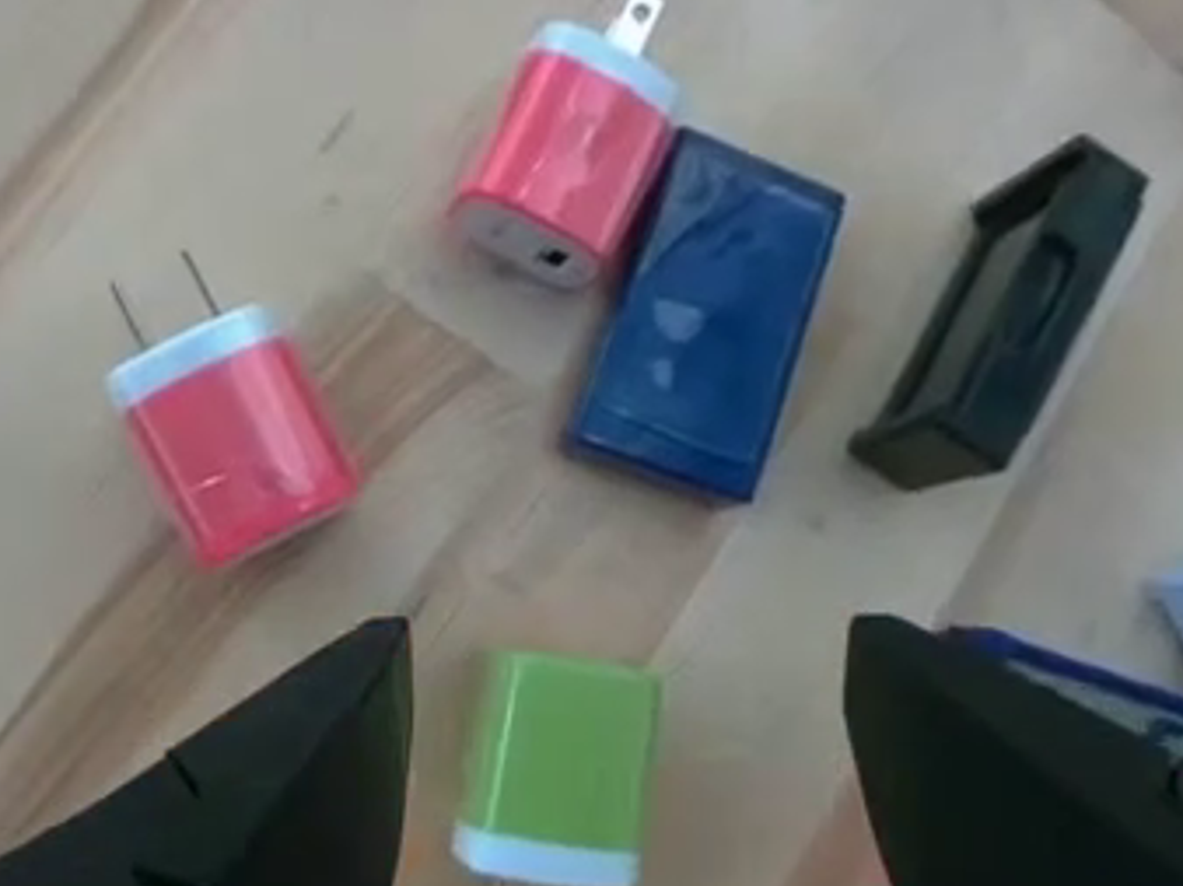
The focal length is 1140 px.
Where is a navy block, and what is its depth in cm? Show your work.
Location: (677, 414)
Endpoints: (655, 477), (761, 158)
Span in the image = sqrt((761 - 655)^2 + (477 - 158)^2) = 336 px
True span ≈ 6.0 cm
Depth = focal length * true span / span in the image = 1140 * 6.0 / 336 = 20.4 cm
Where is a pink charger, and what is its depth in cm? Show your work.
Location: (218, 397)
Endpoints: (186, 335), (286, 536)
Span in the image = sqrt((286 - 186)^2 + (536 - 335)^2) = 225 px
True span ≈ 3.4 cm
Depth = focal length * true span / span in the image = 1140 * 3.4 / 225 = 17.2 cm
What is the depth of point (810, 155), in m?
0.22
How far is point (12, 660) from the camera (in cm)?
18.8
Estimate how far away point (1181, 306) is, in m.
0.23
